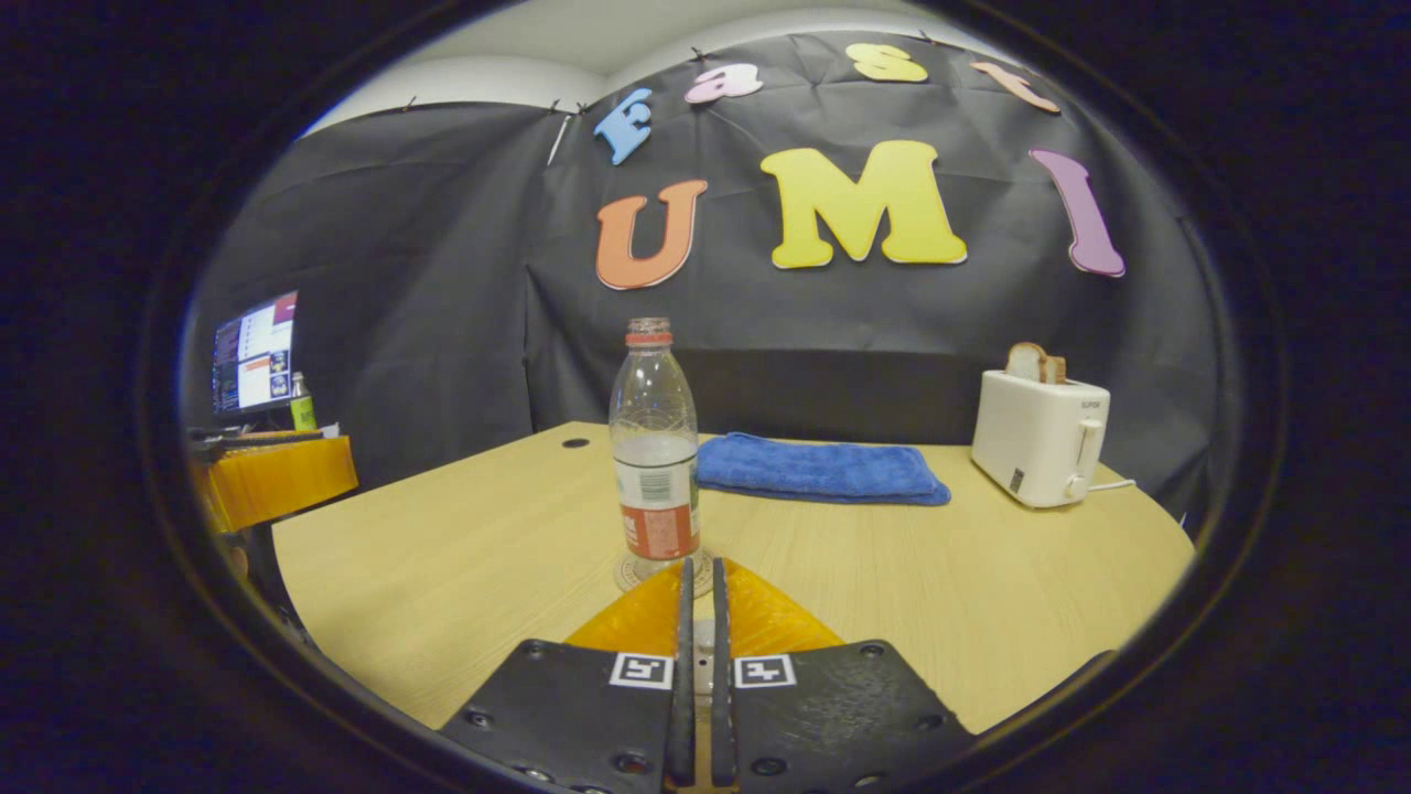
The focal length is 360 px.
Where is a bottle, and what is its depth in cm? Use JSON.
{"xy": [654, 406], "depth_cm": 20.8}
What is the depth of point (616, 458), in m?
0.226
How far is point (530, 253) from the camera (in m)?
0.798
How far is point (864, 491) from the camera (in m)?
0.383
